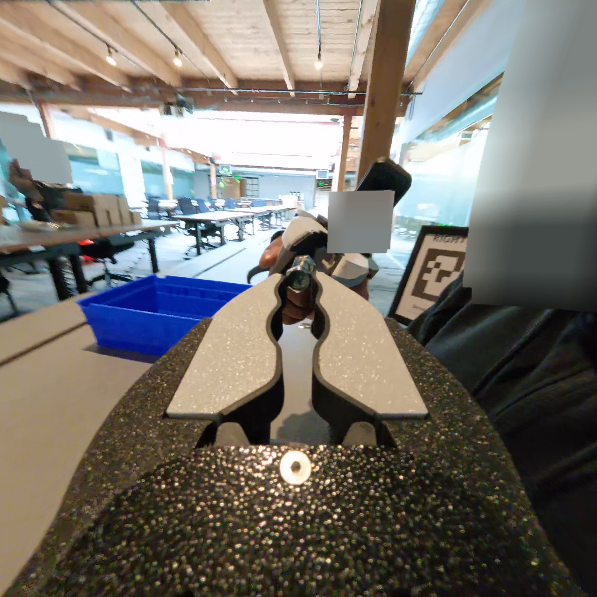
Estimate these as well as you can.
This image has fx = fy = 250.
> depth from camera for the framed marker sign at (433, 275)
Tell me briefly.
The distance between the lens and the framed marker sign at (433, 275) is 72.6 cm.
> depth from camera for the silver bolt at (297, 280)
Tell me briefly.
The distance between the lens and the silver bolt at (297, 280) is 13.8 cm.
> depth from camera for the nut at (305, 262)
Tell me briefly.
The distance between the lens and the nut at (305, 262) is 14.9 cm.
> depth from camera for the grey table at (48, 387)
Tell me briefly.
The distance between the lens and the grey table at (48, 387) is 40.6 cm.
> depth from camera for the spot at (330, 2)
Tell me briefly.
The distance between the lens and the spot at (330, 2) is 317.2 cm.
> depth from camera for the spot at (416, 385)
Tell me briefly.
The distance between the lens and the spot at (416, 385) is 7.2 cm.
